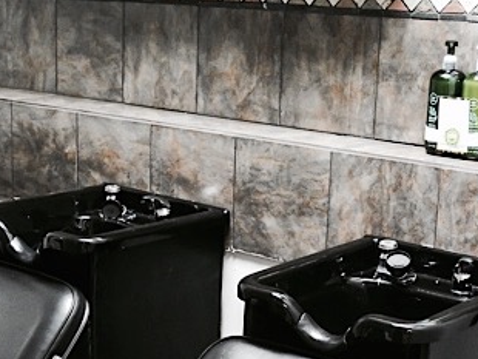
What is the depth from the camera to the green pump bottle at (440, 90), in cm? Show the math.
Edges: (453, 40), (434, 154)
Physical span parallel to the image plane: about 28.1 cm
Span in the image = sqrt((453 - 434)^2 + (154 - 40)^2) = 116 px
Focal length: about 1130 px
Distance from the camera = focal length * physical span / span in the image = 1130 * 28.1 / 116 = 273.7 cm
